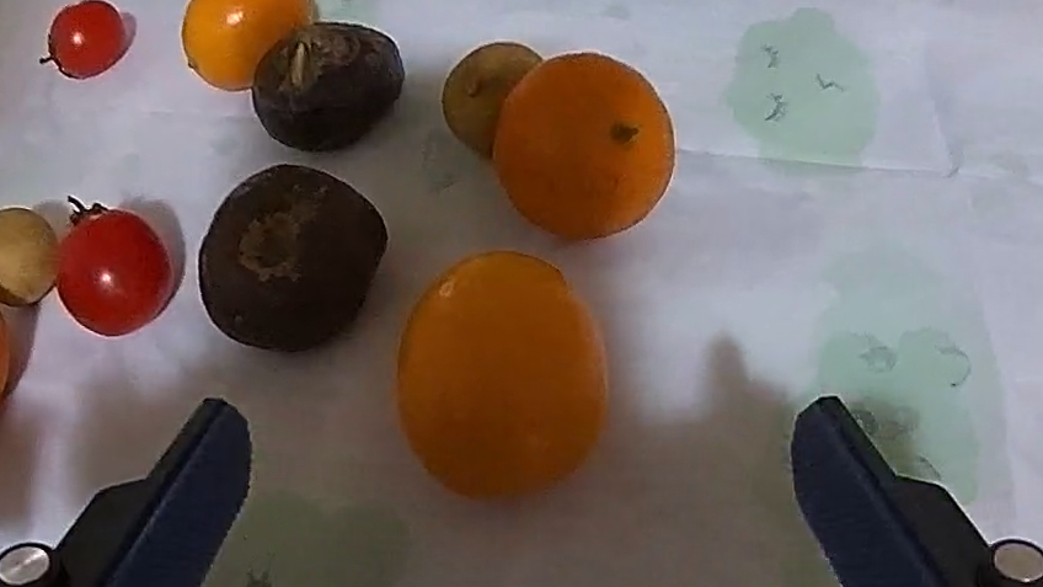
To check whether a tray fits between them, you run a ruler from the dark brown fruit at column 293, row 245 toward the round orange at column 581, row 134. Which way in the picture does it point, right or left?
right
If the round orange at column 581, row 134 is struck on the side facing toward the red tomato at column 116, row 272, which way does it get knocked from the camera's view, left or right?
right
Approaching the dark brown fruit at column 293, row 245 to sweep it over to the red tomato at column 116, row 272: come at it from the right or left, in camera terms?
right
